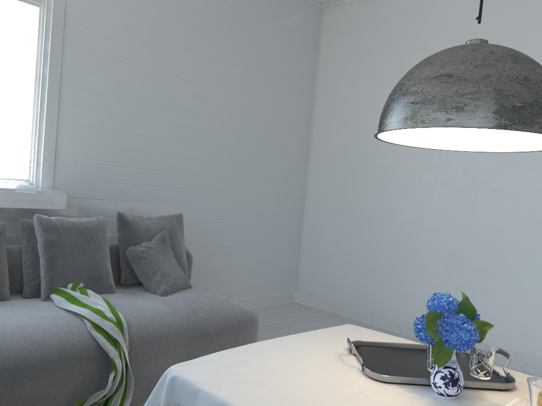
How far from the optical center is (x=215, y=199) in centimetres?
487

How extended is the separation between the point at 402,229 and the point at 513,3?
232 centimetres

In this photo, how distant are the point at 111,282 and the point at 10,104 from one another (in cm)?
153

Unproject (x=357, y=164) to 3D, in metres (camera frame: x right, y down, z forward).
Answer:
(0.98, -0.54, 5.33)

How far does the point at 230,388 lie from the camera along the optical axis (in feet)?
5.02

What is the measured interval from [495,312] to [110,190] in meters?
3.60

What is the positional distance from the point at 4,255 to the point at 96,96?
1.50 meters

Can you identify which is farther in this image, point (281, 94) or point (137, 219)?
point (281, 94)

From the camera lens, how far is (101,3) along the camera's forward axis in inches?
151

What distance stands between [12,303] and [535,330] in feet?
13.3

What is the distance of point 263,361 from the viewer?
181 cm

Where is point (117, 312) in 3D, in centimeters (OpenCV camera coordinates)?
(-94, 62, 288)

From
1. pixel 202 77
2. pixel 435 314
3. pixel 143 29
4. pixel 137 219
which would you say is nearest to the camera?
pixel 435 314

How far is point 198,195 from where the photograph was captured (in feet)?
15.5

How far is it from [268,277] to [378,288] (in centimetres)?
128

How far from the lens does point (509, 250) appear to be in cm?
419

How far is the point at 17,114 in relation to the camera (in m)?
3.52

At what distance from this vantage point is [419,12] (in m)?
4.86

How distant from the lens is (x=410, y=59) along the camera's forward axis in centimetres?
492

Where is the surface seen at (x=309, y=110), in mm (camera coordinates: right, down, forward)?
(482, -1249, 5813)

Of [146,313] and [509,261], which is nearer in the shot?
[146,313]

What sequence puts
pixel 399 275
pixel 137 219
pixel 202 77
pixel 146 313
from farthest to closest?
pixel 399 275, pixel 202 77, pixel 137 219, pixel 146 313
